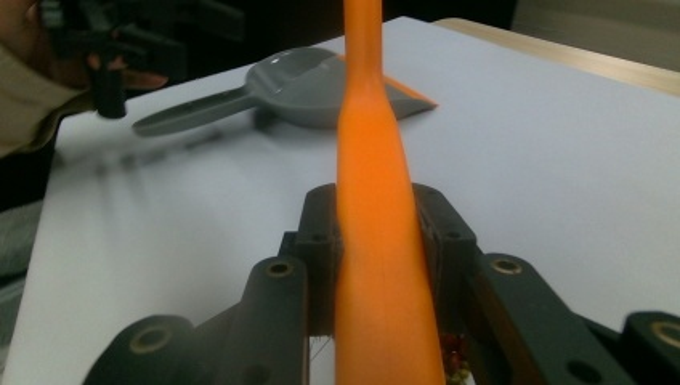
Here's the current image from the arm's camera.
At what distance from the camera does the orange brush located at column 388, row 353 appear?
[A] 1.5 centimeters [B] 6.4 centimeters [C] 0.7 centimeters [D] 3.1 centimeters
B
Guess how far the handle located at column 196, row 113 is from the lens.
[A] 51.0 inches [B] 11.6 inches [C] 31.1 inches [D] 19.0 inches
B
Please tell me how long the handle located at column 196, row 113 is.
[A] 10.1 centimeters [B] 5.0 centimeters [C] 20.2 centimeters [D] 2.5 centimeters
A
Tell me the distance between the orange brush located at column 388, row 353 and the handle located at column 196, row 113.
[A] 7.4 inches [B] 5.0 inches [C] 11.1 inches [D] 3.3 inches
C
